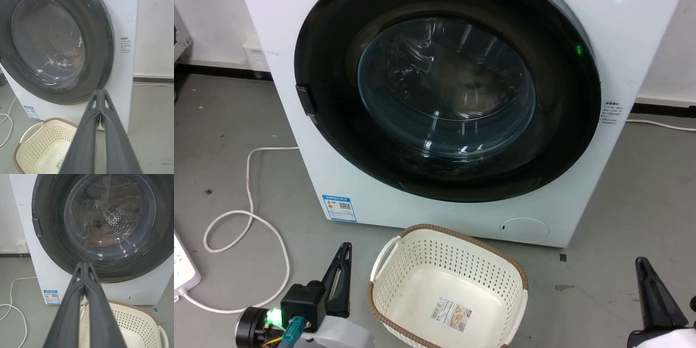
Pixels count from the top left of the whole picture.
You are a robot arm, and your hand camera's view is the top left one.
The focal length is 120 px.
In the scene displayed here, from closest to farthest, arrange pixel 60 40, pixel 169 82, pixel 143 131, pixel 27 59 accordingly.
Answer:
pixel 60 40
pixel 27 59
pixel 143 131
pixel 169 82

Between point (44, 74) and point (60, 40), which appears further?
point (44, 74)

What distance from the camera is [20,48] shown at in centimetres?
50.8

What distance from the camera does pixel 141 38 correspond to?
0.801m

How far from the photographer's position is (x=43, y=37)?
480 millimetres

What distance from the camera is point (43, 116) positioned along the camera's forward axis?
72.8cm

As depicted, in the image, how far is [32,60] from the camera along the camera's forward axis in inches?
21.30

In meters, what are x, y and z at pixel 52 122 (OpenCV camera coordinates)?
(-0.166, 0.171, 0.591)

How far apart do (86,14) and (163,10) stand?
665 millimetres

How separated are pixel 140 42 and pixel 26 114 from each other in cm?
96.5

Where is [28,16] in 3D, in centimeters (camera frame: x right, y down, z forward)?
(-20.9, -25.1, 43.2)

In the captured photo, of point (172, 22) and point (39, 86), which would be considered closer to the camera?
point (39, 86)

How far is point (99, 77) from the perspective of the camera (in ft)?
1.267

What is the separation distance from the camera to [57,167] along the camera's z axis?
53.7 centimetres

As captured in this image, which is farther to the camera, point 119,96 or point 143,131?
point 143,131

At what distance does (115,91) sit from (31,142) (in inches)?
17.05

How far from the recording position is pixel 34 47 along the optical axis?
51.4cm

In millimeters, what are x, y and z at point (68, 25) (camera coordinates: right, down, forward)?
(-62, -210, 404)

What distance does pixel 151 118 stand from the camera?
67.4cm

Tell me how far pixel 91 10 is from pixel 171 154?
0.658m

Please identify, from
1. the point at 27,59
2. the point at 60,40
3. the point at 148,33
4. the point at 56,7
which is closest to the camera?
the point at 56,7

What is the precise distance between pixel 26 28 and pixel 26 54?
4.29 inches

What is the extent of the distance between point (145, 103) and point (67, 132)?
0.535 m
